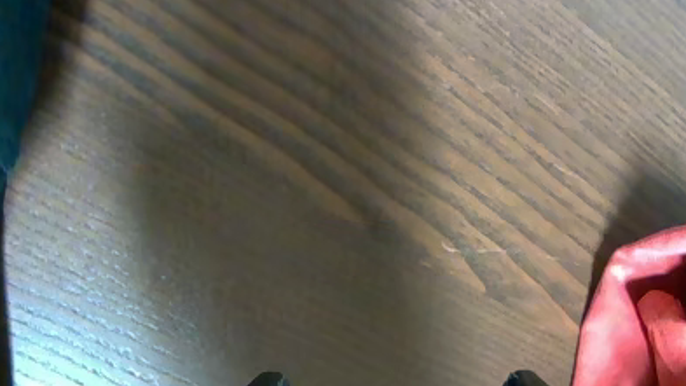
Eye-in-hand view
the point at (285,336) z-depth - 20.9 centimetres.
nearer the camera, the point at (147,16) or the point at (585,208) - The point at (147,16).
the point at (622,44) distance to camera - 27.7 centimetres.
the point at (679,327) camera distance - 23.3 centimetres.
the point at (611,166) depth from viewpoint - 26.8 centimetres.
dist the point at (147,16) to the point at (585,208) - 20.3 centimetres.
